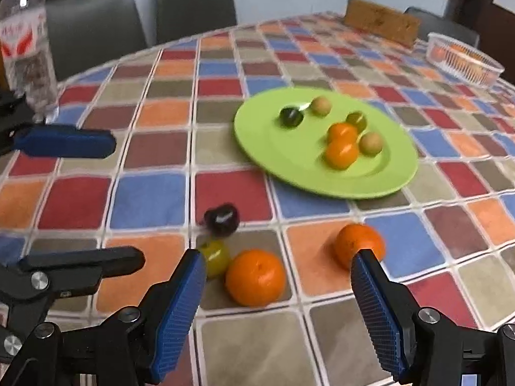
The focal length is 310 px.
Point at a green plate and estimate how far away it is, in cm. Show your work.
Pixel: (289, 155)
Edge pixels: (234, 118), (417, 167)
Span in pixels = sqrt((417 - 234)^2 + (167 - 118)^2) = 189 px
Real span: about 21.6 cm
Depth = focal length * real span / span in pixels = 310 * 21.6 / 189 = 35.4 cm
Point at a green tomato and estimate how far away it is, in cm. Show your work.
Pixel: (217, 256)
Edge pixels: (210, 240), (221, 275)
Span in pixels = sqrt((221 - 210)^2 + (275 - 240)^2) = 37 px
Real span: about 2.6 cm
Depth = focal length * real span / span in pixels = 310 * 2.6 / 37 = 21.8 cm
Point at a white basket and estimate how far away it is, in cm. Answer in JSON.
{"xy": [447, 53], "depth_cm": 73.2}
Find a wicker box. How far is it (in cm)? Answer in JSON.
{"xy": [369, 17], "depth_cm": 89.9}
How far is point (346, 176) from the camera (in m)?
0.319
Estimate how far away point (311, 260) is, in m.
0.239
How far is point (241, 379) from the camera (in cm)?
16.0
